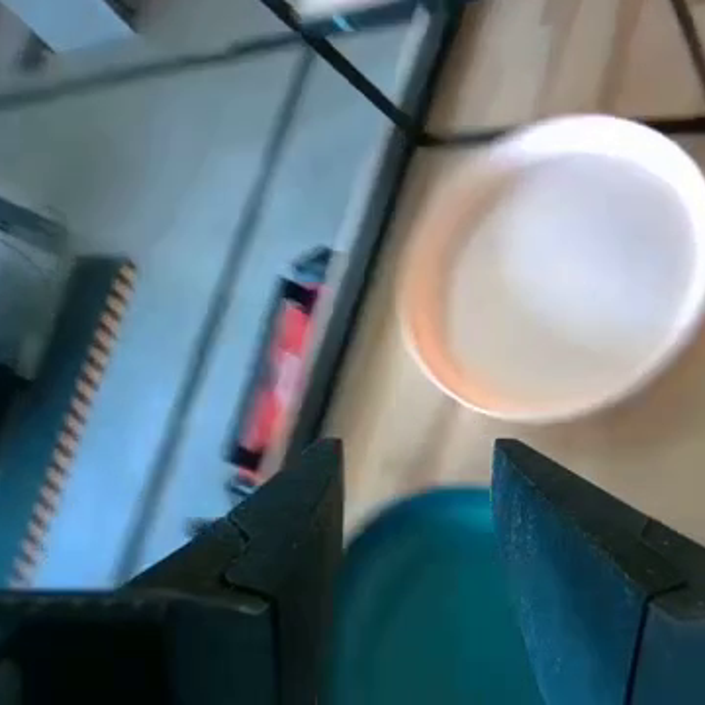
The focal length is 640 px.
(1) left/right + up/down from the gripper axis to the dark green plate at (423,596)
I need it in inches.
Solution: Move the gripper 0.8 in to the right and 7.9 in down.
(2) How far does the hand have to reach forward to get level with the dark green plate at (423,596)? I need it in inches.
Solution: I'd say 8.0 in.
